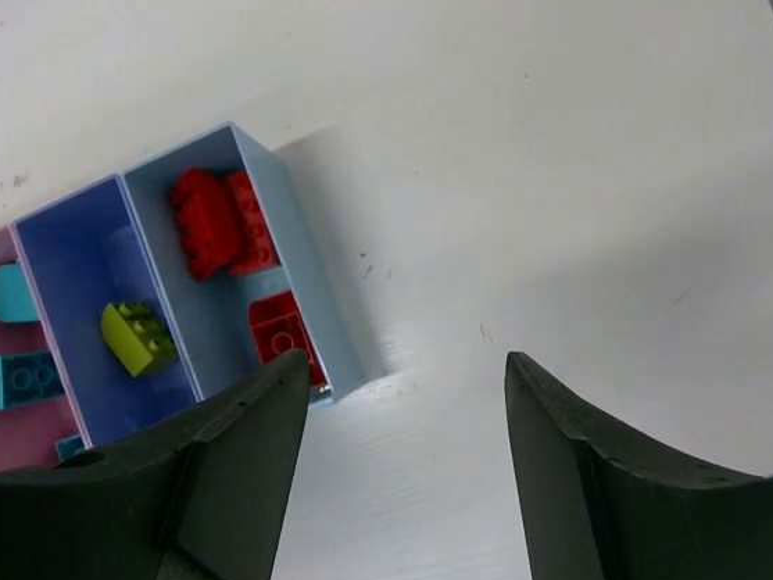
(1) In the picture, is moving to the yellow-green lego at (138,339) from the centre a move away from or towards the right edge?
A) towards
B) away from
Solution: B) away from
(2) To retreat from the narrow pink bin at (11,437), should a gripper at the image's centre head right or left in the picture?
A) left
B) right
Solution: B) right
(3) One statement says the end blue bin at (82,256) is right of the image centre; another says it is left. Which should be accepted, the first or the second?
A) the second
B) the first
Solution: A) the second
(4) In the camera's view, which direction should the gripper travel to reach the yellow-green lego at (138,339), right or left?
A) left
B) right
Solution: A) left
